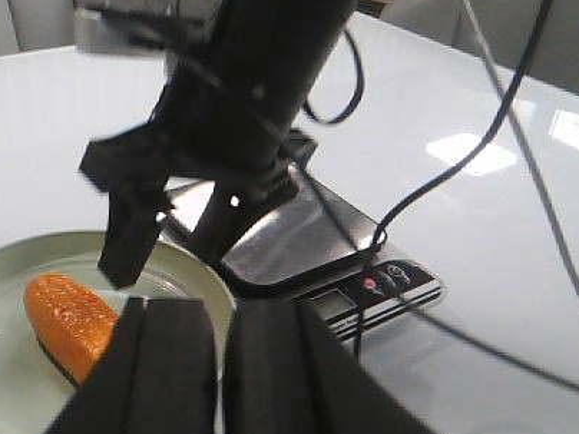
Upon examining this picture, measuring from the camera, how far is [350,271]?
20.37 inches

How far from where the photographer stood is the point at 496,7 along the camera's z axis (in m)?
1.173

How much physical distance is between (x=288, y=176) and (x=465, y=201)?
1.084ft

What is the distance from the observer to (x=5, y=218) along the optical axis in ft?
1.872

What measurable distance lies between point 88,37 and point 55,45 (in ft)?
3.098

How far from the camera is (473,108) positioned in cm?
87.4

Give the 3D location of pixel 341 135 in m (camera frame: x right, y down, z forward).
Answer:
(0.057, -0.090, 0.774)

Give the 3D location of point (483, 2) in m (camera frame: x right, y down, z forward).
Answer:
(0.315, -0.352, 1.174)

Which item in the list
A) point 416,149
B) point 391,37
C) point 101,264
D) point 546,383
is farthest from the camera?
point 391,37

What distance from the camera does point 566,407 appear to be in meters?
0.469

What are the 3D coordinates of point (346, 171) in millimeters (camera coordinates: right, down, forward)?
(56, -46, 705)

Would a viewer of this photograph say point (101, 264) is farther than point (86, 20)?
Yes

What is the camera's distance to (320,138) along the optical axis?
0.762 m

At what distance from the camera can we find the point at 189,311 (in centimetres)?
10.6

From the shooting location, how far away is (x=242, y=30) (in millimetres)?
320

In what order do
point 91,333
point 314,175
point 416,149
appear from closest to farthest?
point 91,333
point 314,175
point 416,149

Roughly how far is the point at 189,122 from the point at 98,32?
0.065 metres

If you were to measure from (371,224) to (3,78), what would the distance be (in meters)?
0.513

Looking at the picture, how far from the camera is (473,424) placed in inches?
17.54

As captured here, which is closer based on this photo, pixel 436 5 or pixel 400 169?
pixel 400 169

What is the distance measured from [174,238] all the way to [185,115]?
0.214 meters

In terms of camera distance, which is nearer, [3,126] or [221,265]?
[221,265]

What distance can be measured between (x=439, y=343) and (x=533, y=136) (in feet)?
1.323
